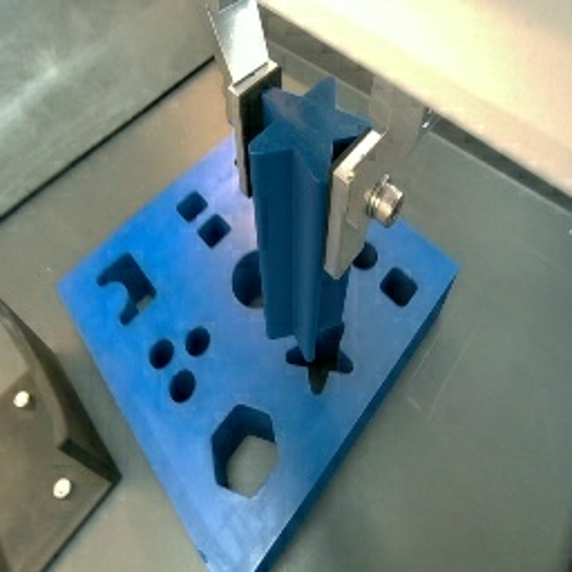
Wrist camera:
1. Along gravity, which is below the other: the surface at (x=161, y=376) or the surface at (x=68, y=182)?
The surface at (x=68, y=182)
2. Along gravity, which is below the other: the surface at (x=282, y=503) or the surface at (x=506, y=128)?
The surface at (x=282, y=503)
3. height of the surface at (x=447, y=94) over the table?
22.2 cm
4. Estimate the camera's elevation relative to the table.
26.6 cm
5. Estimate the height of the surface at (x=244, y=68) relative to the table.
19.8 cm
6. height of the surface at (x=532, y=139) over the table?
22.3 cm
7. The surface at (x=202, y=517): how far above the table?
4.9 cm
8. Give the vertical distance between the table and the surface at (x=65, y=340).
0.0 cm
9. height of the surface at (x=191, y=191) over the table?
4.9 cm
